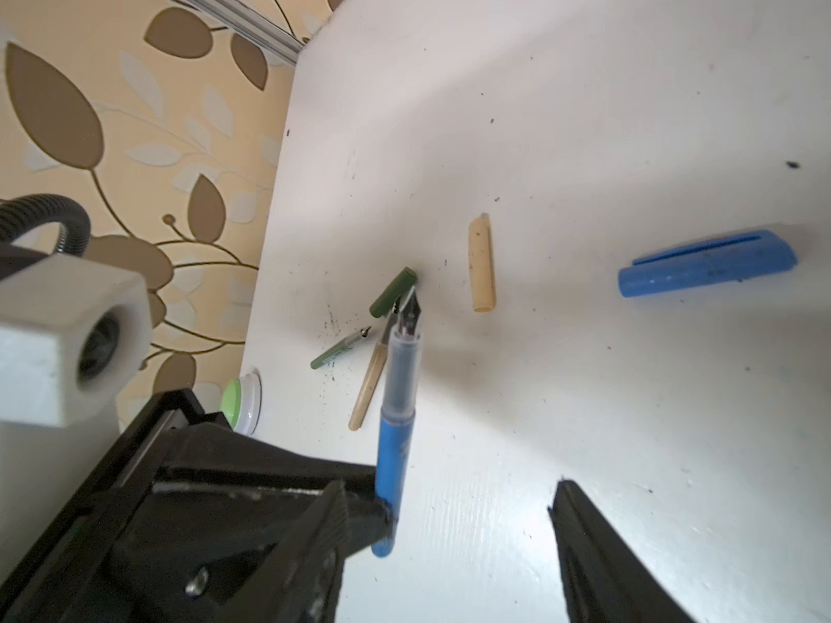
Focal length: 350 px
Prompt: Approaching the green cap at 405,280 to sweep it apart from the blue cap at 752,254: come at it from the left or right, in camera terms?
Response: right

Prompt: If a depth image from this camera shows near things brighter, would the tan pen at 357,422 appear darker than the blue cap at 752,254?
Response: yes

Prompt: Assuming they are the same real size, which would fill less of this camera's frame, the blue cap at 752,254 or the green cap at 405,280?
Response: the green cap

Prompt: To move the view from the blue cap at 752,254 over to the green cap at 405,280, should the camera pan right or left?
Response: left

